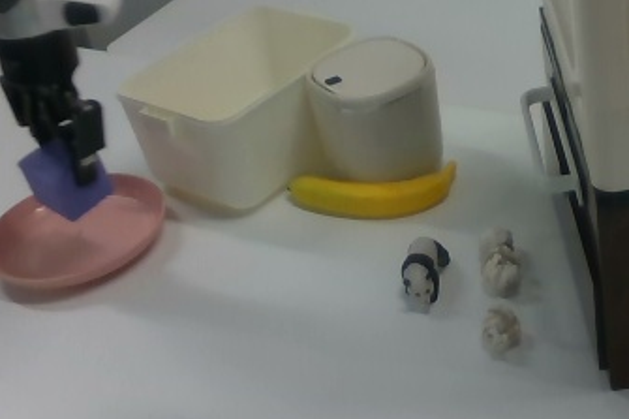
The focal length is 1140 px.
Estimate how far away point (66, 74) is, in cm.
111.9
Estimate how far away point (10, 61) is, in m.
1.10
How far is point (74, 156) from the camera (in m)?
1.16
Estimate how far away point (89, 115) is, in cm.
112.0
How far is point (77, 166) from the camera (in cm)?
117.0
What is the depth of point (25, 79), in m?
1.10
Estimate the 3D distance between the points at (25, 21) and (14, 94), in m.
0.14
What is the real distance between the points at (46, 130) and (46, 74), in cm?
11.3
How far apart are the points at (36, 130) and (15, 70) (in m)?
0.10
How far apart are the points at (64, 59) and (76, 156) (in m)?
0.10
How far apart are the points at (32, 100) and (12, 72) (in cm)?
5.4
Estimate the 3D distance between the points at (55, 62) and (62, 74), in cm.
1.5
